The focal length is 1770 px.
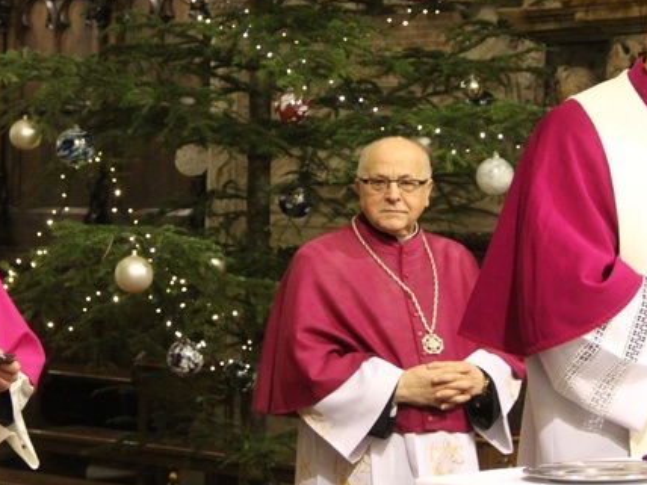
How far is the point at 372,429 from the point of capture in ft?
15.2

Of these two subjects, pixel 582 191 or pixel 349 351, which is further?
pixel 349 351

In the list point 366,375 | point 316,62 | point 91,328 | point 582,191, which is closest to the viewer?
point 582,191

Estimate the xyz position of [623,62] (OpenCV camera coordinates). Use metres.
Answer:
(1.22, -0.73, 7.15)

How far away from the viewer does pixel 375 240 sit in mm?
4959

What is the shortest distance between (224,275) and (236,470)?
1256 millimetres

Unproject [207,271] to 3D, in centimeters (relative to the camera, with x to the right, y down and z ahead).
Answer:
(-38, 9, 584)

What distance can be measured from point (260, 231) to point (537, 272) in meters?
3.03

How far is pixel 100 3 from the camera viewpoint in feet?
22.5

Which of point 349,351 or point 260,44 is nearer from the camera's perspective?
point 349,351

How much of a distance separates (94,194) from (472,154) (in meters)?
3.31

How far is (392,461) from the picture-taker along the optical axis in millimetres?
4734

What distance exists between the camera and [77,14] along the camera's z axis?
9.67m

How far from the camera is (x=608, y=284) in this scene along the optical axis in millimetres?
3421

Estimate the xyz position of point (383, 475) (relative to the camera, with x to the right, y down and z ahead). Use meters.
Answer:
(0.16, 0.62, 4.72)

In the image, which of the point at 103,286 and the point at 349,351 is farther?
the point at 103,286

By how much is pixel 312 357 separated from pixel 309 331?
8 centimetres

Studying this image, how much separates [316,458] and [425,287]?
56 cm

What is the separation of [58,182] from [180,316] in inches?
49.6

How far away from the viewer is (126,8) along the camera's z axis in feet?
29.4

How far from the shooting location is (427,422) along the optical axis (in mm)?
4723

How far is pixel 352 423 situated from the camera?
15.2 ft

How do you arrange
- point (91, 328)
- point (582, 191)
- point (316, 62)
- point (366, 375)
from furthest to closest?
point (91, 328) → point (316, 62) → point (366, 375) → point (582, 191)
